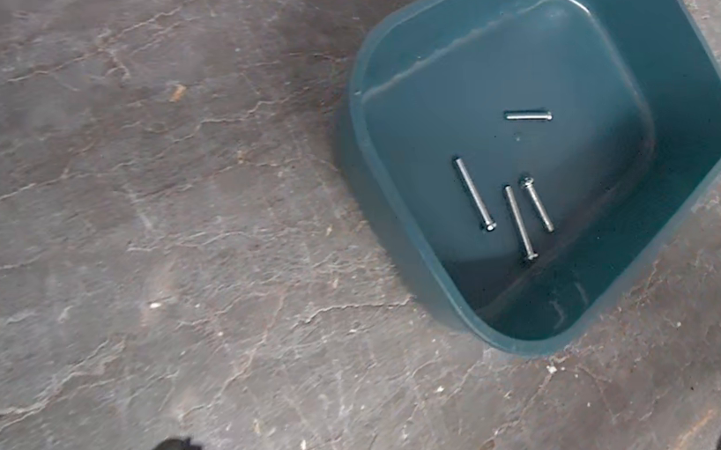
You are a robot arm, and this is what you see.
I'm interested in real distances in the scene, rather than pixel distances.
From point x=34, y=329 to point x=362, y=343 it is 13 cm.
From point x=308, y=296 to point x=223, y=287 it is 4 cm.
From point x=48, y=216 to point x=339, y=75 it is 14 cm.
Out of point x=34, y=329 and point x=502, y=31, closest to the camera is point x=34, y=329.
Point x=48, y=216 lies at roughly 27 cm from the camera.
